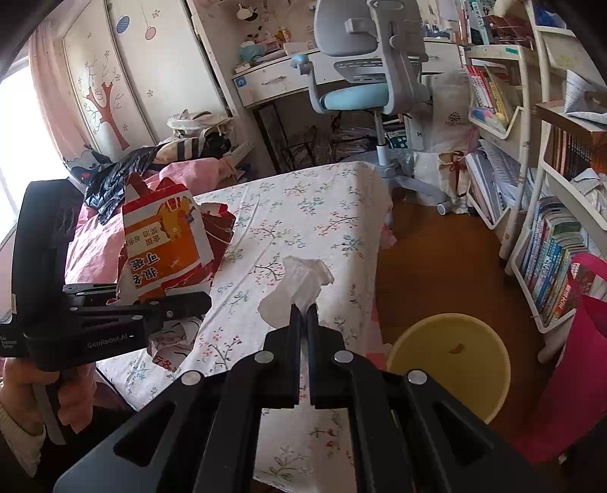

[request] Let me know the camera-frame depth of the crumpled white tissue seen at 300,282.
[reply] 13.3 centimetres
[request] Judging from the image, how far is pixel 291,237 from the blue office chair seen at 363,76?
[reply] 63.0 centimetres
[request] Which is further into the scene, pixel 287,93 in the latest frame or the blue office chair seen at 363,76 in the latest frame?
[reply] pixel 287,93 in the latest frame
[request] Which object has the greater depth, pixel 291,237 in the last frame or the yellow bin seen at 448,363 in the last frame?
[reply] the yellow bin seen at 448,363 in the last frame
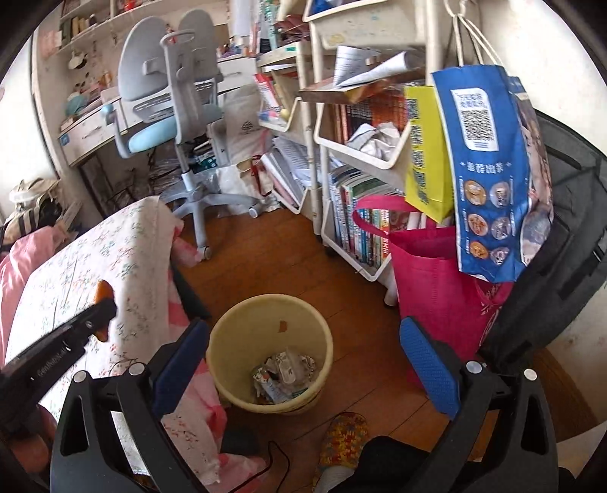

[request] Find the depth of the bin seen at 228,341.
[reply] 41.1 centimetres
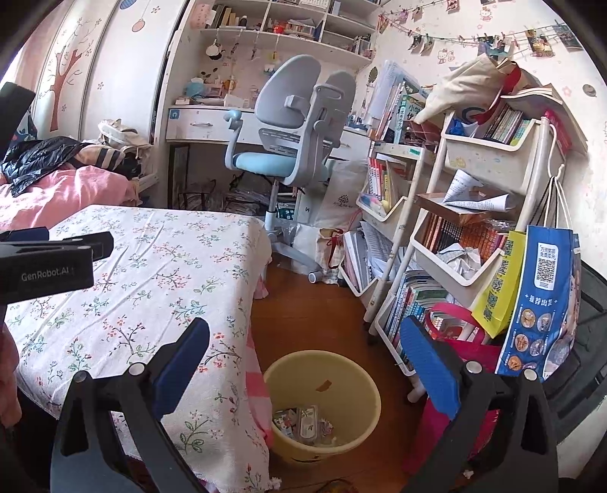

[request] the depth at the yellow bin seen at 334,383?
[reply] 45.1 centimetres
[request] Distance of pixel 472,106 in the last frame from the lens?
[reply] 40.2 centimetres
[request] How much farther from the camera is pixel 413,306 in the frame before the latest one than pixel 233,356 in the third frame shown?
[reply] 21.0 centimetres
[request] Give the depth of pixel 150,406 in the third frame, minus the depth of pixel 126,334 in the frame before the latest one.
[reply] -14.3 centimetres
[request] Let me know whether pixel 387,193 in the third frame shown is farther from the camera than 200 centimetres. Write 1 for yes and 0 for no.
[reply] 0
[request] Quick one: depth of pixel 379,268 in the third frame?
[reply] 86.6 centimetres
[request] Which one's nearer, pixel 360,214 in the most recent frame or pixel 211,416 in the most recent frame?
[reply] pixel 211,416 in the most recent frame
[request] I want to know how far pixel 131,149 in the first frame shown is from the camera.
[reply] 119.0 centimetres
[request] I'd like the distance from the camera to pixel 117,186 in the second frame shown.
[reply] 122.7 centimetres
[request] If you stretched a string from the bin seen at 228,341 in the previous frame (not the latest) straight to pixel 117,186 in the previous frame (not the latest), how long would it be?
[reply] 158.7 centimetres
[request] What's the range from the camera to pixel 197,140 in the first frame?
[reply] 79.8 centimetres
